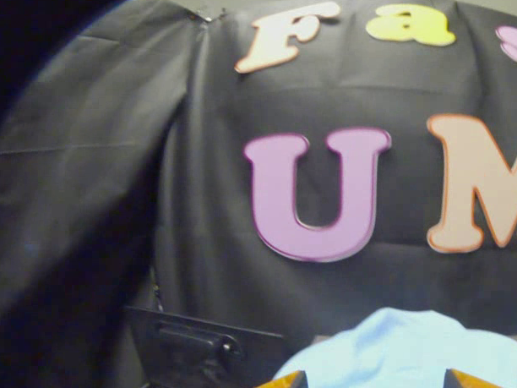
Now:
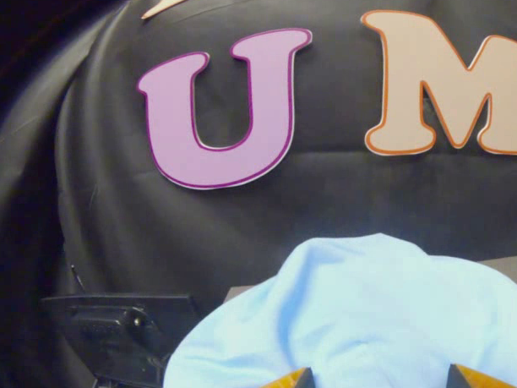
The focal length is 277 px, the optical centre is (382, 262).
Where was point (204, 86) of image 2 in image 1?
[304, 170]
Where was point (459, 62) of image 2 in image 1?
[504, 165]
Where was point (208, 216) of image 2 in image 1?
[293, 281]
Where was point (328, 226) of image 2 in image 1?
[394, 302]
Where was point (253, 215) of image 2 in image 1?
[333, 286]
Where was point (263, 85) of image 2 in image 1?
[352, 181]
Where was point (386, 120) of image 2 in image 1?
[444, 221]
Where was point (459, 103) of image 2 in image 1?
[502, 206]
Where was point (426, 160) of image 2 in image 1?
[476, 255]
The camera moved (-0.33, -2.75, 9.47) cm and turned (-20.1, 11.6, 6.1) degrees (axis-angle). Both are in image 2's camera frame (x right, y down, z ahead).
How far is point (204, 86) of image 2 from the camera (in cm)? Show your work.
Match in image 1: (304, 170)
Lens distortion: too large to triangulate
Depth ~ 25.6 cm
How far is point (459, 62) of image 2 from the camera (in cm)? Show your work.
Match in image 1: (504, 165)
Lens distortion: too large to triangulate
Depth ~ 29.8 cm
